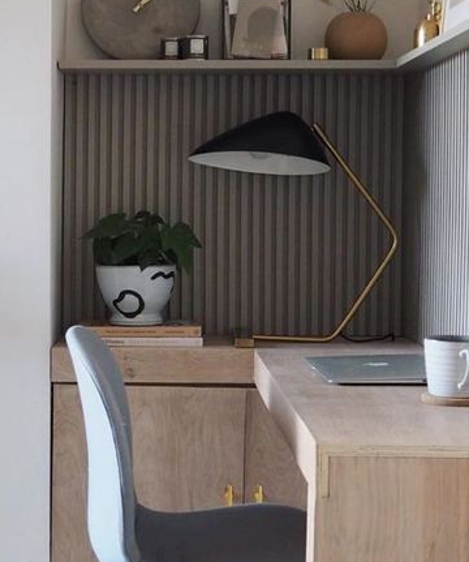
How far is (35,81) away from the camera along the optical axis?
3.05 metres

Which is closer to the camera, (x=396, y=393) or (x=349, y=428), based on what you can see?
(x=349, y=428)

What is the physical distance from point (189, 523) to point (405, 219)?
125cm

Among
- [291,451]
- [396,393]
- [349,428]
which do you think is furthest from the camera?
[291,451]

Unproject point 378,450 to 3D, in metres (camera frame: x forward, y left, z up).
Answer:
(1.88, -0.21, -0.24)

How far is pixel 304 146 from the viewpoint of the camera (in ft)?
10.2

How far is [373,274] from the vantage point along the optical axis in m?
3.46

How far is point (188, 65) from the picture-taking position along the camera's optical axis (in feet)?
10.6

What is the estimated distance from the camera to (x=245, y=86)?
3422 mm

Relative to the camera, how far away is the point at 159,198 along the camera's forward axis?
3.43 m

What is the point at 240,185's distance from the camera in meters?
3.45

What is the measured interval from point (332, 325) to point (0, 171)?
969 millimetres

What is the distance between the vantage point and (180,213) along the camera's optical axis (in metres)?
3.44

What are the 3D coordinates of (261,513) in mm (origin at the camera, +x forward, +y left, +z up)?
(2528, -51, -446)

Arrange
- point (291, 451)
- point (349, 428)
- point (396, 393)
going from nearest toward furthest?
point (349, 428) → point (396, 393) → point (291, 451)

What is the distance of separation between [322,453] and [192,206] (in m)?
1.65

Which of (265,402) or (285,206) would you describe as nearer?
(265,402)

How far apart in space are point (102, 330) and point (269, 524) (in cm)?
79

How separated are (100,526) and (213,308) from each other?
1.25 m

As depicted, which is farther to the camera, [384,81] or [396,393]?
[384,81]

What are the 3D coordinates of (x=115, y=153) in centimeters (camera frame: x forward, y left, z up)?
(342, 31, 33)

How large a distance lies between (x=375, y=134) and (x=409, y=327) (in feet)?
1.66

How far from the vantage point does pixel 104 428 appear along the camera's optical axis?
215cm
